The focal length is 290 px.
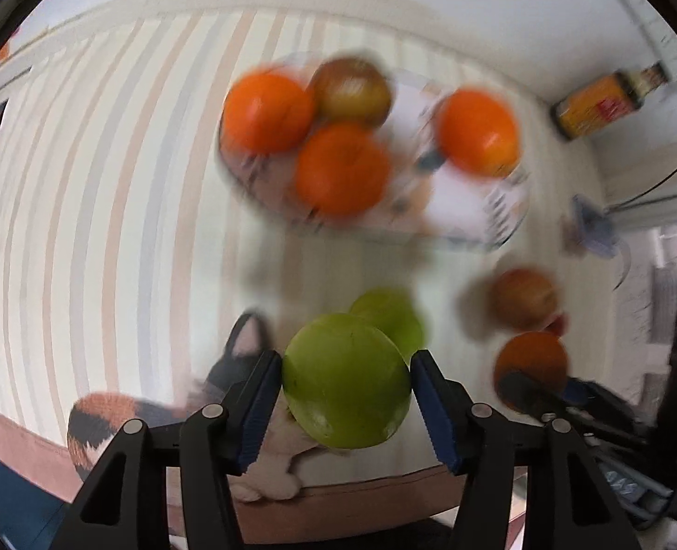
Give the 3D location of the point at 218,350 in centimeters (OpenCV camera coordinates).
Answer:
(-9.2, 5.7, 20.0)

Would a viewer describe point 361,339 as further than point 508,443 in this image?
Yes

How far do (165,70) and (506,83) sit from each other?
41.9cm

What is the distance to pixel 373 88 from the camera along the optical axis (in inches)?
6.69

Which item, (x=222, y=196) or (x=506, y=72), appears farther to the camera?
(x=506, y=72)

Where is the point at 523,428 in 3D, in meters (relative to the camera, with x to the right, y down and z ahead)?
(0.055, 0.046, 0.063)

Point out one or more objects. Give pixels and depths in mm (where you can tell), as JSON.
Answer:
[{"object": "patterned plate", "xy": [459, 211], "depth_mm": 238}, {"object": "brownish fruit", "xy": [352, 90], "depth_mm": 166}, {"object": "green fruit", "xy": [346, 383], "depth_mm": 99}, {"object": "striped bench", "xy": [110, 197], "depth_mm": 180}, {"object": "yellow-labelled bottle", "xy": [599, 104]}]

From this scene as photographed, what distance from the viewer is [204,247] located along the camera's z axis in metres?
0.200

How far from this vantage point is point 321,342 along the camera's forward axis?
107 millimetres

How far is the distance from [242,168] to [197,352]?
14.2cm

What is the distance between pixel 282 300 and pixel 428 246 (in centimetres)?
13.2

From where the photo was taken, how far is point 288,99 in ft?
0.522

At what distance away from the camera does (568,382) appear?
0.452ft

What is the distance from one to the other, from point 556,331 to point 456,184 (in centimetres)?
19.8

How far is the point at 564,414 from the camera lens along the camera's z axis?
0.315ft

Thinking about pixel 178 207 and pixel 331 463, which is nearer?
pixel 178 207

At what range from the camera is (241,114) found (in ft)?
0.492

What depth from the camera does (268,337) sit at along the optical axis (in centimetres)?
20.9
